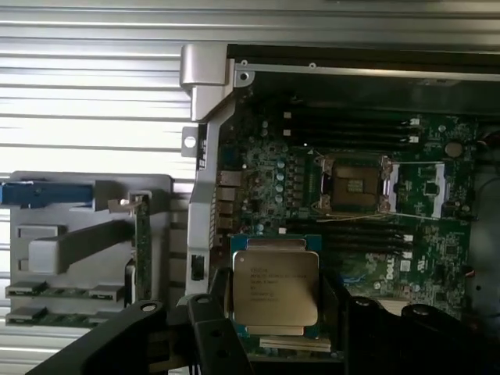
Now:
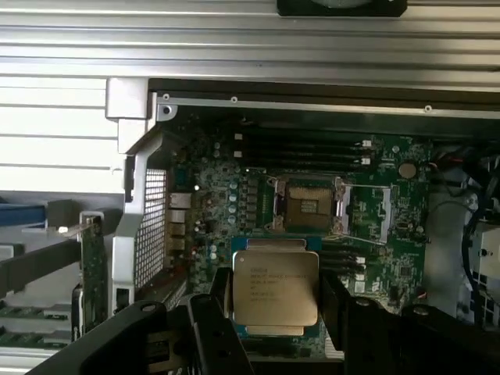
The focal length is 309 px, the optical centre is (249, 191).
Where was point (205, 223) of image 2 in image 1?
[252, 202]
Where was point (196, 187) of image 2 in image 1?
[244, 166]
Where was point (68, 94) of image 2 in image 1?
[111, 75]
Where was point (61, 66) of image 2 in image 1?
[104, 47]
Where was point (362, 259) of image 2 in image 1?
[410, 237]
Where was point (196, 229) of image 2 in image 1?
[243, 208]
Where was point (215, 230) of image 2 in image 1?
[261, 210]
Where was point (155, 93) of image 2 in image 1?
[232, 59]
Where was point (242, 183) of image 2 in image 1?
[289, 163]
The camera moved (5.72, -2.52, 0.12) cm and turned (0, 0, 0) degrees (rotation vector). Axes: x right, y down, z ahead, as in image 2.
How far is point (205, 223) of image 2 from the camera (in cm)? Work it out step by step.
Same point in image 1: (252, 202)
Lens distortion: small
With the camera's turn undone = (252, 202) rotated by (0, 0, 0) degrees = (252, 202)
Disparity in x = 252 − 205 = 47 px
Pixels from centre = 252 − 249 = 3 px
Depth = (focal length × move right − pixels from centre × move ahead) / disparity = (309 × 5.72 − 3 × 0.12) / 47 = (1767.48 − 0.36) / 47 = 1767.12 / 47 = 37.6 cm
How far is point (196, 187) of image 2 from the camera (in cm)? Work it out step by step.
Same point in image 1: (244, 166)
Lens distortion: small
With the camera's turn undone = (244, 166) rotated by (0, 0, 0) degrees = (244, 166)
Disparity in x = 244 − 196 = 48 px
Pixels from centre = 244 − 249 = -5 px
Depth = (focal length × move right − pixels from centre × move ahead) / disparity = (309 × 5.72 − (-5) × 0.12) / 48 = (1767.48 − (-0.6)) / 48 = 1768.08 / 48 = 36.8 cm
